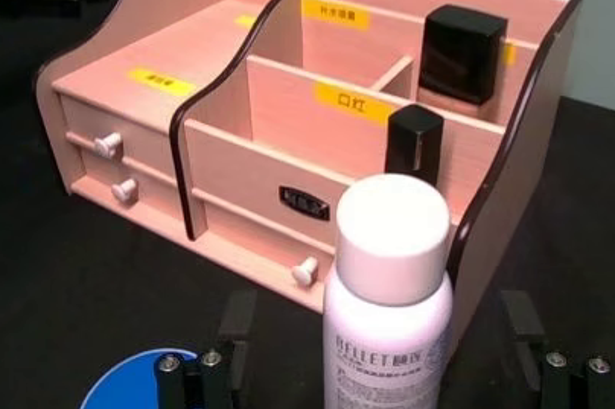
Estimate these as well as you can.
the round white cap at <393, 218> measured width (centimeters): 3.2
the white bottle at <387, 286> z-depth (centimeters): 17.8
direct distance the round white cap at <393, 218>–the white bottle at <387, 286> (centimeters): 2.0
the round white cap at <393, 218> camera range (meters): 0.182
